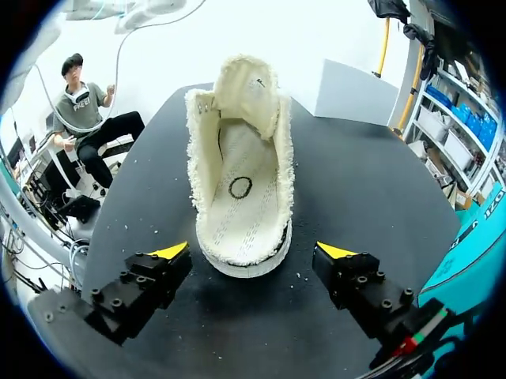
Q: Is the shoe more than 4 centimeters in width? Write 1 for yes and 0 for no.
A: 1
